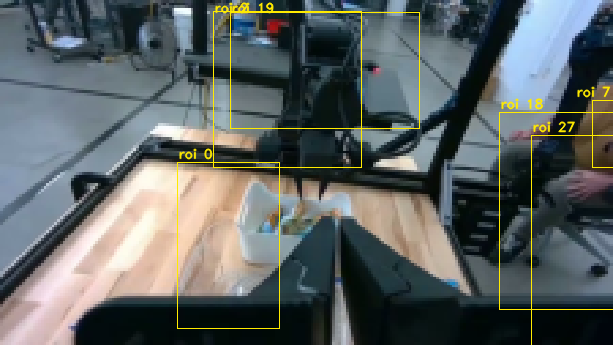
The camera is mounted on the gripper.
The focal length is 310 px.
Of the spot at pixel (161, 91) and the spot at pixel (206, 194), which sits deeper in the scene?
spot at pixel (161, 91)
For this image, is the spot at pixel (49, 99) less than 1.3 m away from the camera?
no
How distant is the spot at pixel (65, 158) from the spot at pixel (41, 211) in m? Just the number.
0.55
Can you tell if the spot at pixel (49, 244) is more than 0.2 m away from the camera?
yes
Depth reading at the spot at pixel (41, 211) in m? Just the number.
1.69
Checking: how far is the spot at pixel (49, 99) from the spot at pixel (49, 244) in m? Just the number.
3.05
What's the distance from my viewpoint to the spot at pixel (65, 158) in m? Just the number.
2.10
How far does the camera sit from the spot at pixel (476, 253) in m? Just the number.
0.88
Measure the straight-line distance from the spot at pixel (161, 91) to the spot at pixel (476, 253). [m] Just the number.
3.22
